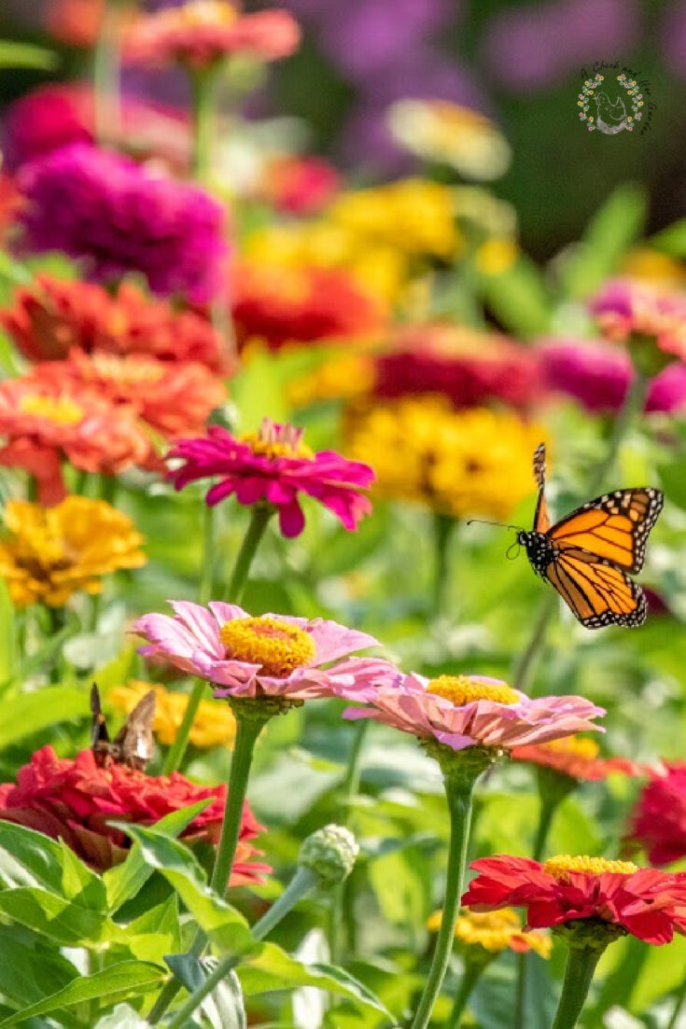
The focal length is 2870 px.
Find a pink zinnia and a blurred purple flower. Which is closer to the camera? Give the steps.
Pink zinnia: pixel (265, 652), depth ~ 81.4 cm
Blurred purple flower: pixel (125, 221), depth ~ 120.1 cm
Depths: 81.4 < 120.1
Closer: pink zinnia
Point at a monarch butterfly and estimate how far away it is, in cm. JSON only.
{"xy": [594, 550], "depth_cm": 105.1}
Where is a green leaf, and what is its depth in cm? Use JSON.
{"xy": [301, 975], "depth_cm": 77.9}
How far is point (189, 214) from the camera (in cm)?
121.5
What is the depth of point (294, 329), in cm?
155.6
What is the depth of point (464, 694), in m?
0.835
